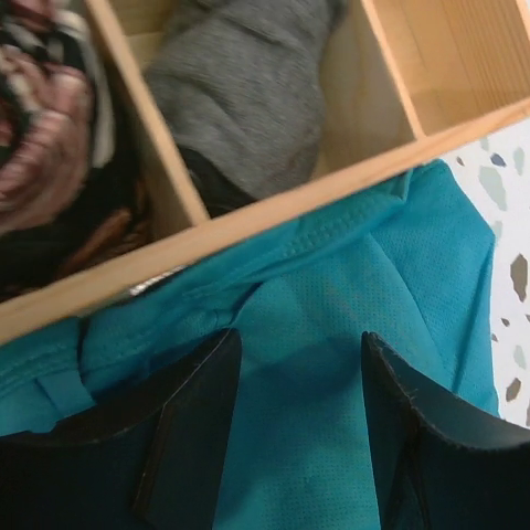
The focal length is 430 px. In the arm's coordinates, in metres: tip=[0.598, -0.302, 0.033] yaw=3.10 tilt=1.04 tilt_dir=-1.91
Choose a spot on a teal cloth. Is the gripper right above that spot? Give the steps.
Teal cloth: pixel (393, 260)
Where the gripper would land: (299, 339)
Error right in the picture ≈ 0.037 m
Error up in the picture ≈ 0.030 m
Picture right, in the arm's axes = (cos(yaw), sin(yaw)) = (cos(3.10), sin(3.10)) = (-0.999, 0.042)
Picture up, in the arm's axes = (-sin(yaw), cos(yaw)) = (-0.042, -0.999)
Move = error right * picture right + error up * picture up = 0.037 * (-0.999, 0.042) + 0.030 * (-0.042, -0.999) = (-0.038, -0.028) m
Goal = tip + move = (0.598, -0.302) + (-0.038, -0.028) = (0.560, -0.330) m
Length of the move = sqrt((-0.038)^2 + (-0.028)^2) = 0.047 m
Lined up (within 0.02 m)? 0.047 >= 0.02, so no
